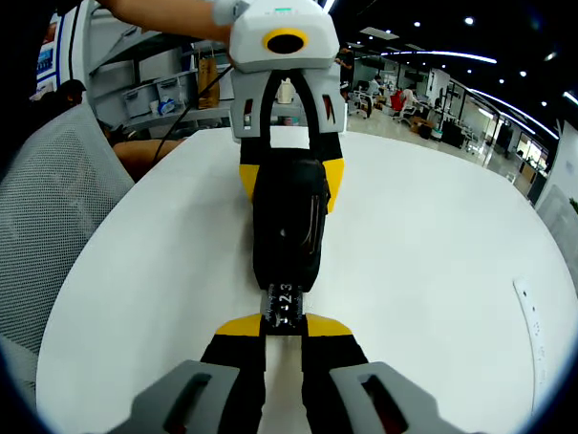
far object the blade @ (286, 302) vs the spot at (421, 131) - The spot at (421, 131)
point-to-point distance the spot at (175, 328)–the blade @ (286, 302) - 0.088 meters
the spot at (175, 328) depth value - 0.115 meters
